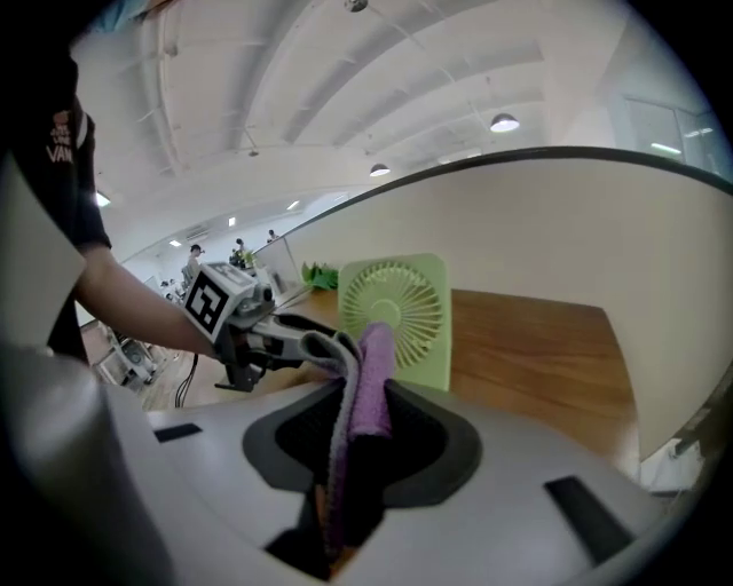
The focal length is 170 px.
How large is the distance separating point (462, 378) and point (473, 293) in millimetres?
223

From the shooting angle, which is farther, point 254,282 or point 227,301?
point 254,282

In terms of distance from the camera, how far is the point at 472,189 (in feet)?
0.862

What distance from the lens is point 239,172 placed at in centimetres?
294.4

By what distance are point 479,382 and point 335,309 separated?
0.373 metres

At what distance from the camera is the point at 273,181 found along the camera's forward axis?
3.461 metres

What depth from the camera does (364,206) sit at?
0.461m

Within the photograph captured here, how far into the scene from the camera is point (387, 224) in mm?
436

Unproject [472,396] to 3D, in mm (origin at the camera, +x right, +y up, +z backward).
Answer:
(113, -112, -155)

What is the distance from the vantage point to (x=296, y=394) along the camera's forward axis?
80 millimetres

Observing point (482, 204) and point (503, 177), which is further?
point (482, 204)

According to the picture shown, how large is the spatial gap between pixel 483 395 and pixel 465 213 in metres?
0.309

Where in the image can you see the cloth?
[370,378]

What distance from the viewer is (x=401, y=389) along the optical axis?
0.292 ft

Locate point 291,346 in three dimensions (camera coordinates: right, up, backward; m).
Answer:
(-0.088, -0.060, -0.182)

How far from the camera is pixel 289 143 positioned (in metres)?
3.273

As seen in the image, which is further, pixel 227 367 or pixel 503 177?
pixel 503 177

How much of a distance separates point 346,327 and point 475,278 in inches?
11.66
